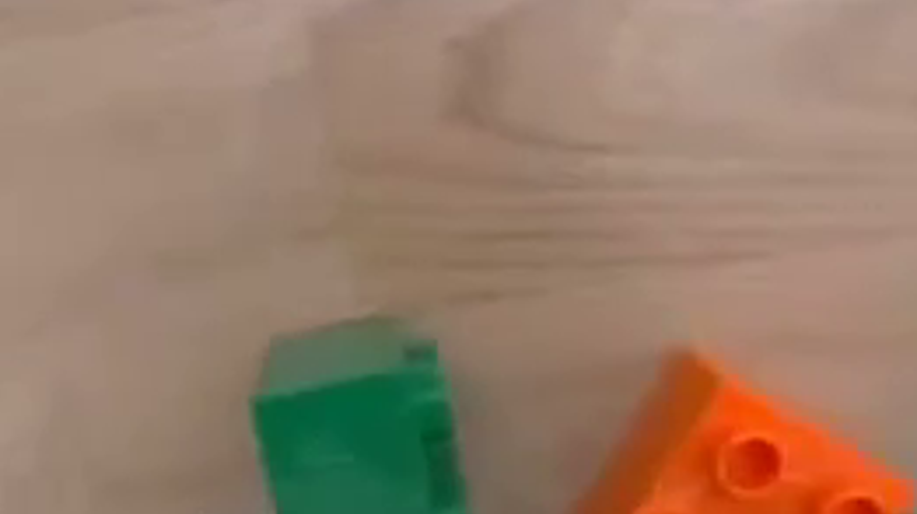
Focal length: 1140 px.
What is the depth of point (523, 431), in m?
0.172
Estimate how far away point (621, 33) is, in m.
0.155
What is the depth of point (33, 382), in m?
0.171
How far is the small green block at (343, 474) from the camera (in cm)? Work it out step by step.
True span: about 2.5 cm
Edges: (266, 488), (455, 455)
Apparent span = sqrt((455 - 266)^2 + (488 - 455)^2) = 192 px
Depth = focal length * true span / apparent span = 1140 * 2.5 / 192 = 14.8 cm
